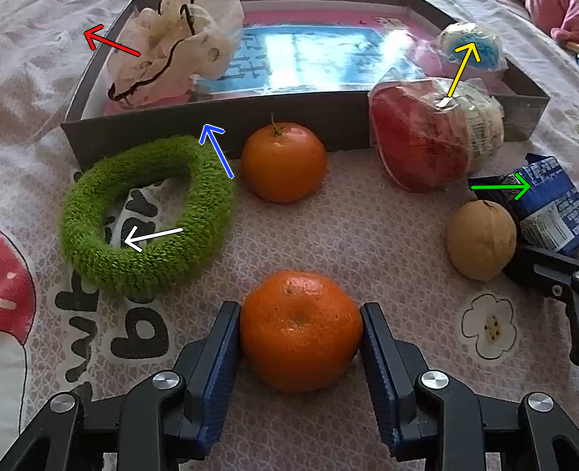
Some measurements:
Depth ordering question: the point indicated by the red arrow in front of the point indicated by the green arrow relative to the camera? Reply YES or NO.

NO

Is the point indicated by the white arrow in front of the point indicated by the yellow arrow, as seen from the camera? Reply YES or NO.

YES

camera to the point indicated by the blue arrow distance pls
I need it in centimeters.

15.8 centimetres from the camera.

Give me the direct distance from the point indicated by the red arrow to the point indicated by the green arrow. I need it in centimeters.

Estimated: 37.6 centimetres.

